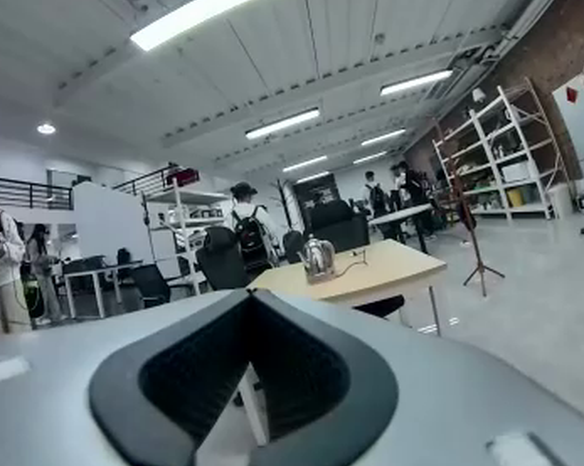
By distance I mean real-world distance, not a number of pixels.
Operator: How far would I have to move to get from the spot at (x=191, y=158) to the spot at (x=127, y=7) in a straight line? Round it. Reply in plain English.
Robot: Roughly 2.6 m.
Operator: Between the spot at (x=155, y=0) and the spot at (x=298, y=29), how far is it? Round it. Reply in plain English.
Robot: My estimate is 1.1 m.
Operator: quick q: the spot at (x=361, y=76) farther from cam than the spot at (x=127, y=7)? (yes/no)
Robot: yes
